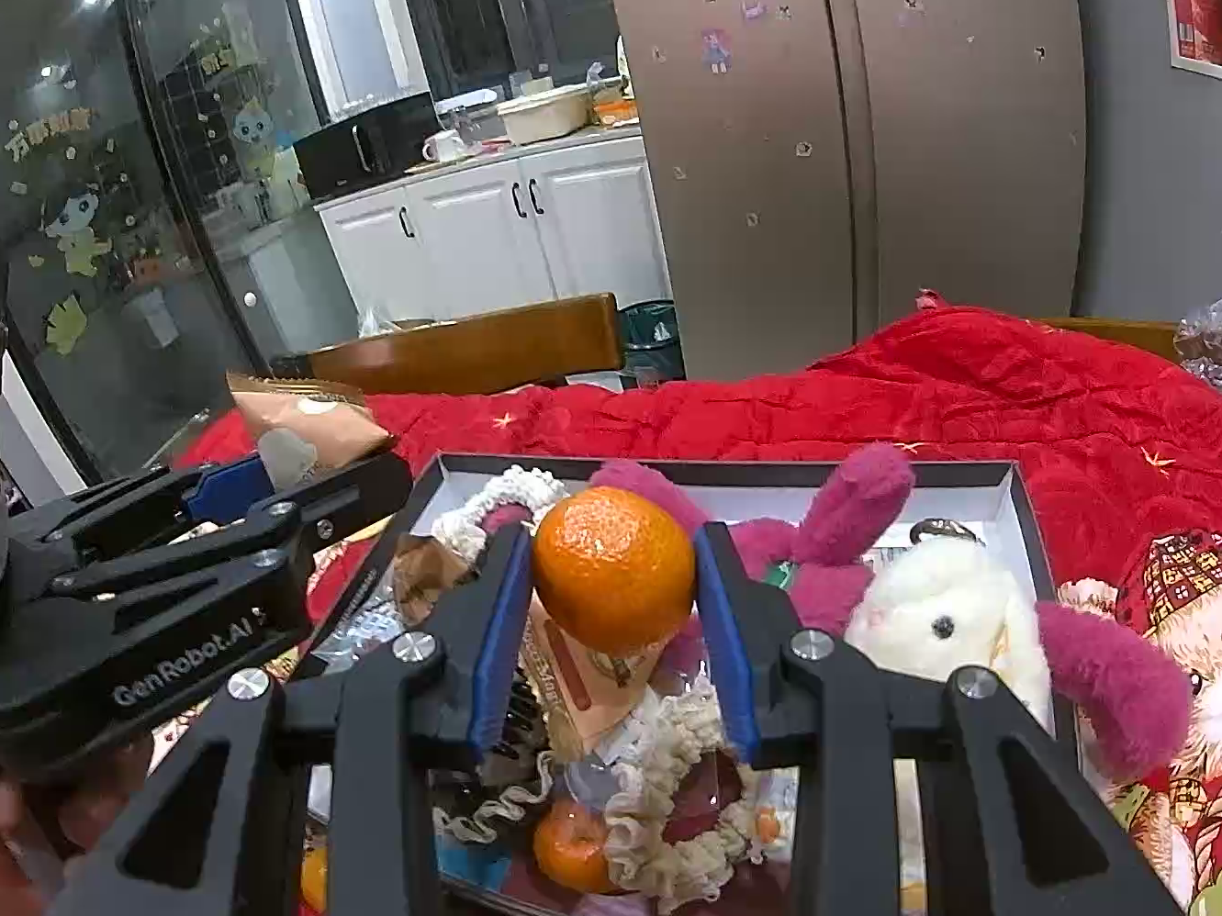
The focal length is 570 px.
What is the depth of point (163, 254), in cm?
134.0
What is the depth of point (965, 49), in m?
0.71
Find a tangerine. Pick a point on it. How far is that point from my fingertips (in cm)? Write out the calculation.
Where the fingertips would meet: at (618, 546), depth ≈ 12.9 cm
Tangerine: at (616, 563), depth ≈ 10.4 cm
Ahead = object depth − fingertip depth = 10.4 − 12.9 = -2.5 cm
Right of the fingertips ≈ -0.1 cm
Down from the fingertips ≈ -0.4 cm
Straight-line distance = √(ahead² + right² + down²) = √((-2.5)² + (-0.1)² + (-0.4)²) = 2.5 cm
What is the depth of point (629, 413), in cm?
37.6
